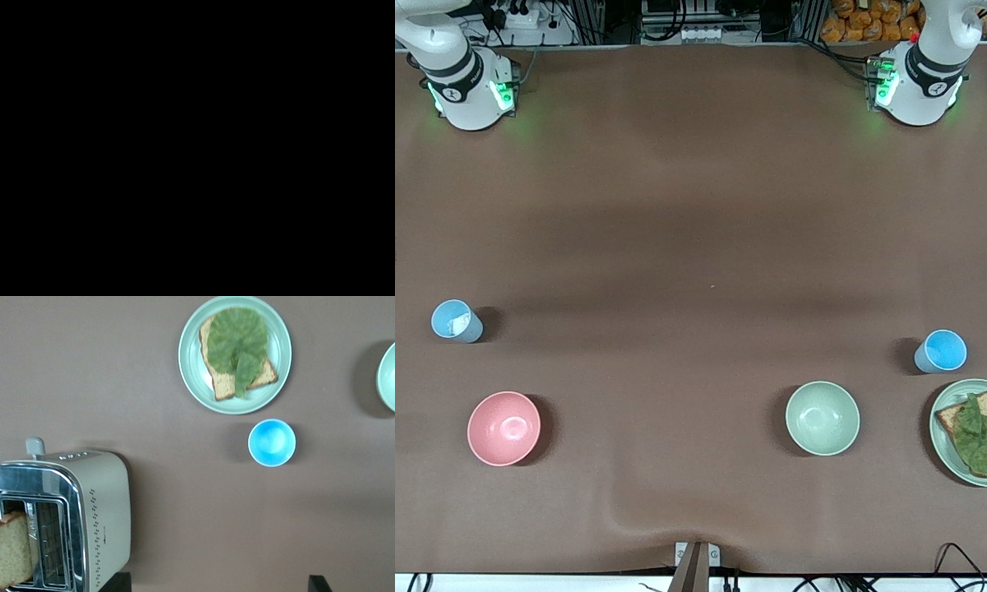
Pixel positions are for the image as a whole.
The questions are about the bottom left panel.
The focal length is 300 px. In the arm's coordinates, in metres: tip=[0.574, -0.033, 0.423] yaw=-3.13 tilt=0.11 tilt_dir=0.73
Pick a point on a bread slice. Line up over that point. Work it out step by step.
Bread slice: at (9, 550)
Spot straight below the gripper: (251, 475)
Offset right in the picture ≈ -0.352 m
Offset up in the picture ≈ -0.081 m
Picture right, in the arm's axes = (cos(yaw), sin(yaw)) = (cos(-3.13), sin(-3.13)) = (-1.000, -0.012)
Picture up, in the arm's axes = (-sin(yaw), cos(yaw)) = (0.012, -1.000)
Move = offset right × picture right + offset up × picture up = -0.352 × (-1.000, -0.012) + (-0.081) × (0.012, -1.000) = (0.351, 0.085) m
Target = tip + move = (0.574, -0.033) + (0.351, 0.085) = (0.925, 0.052) m
Length of the move = √(0.351² + 0.085²) = 0.361 m
Lined up already (within 0.02 m)? 0.361 ≥ 0.02, so no
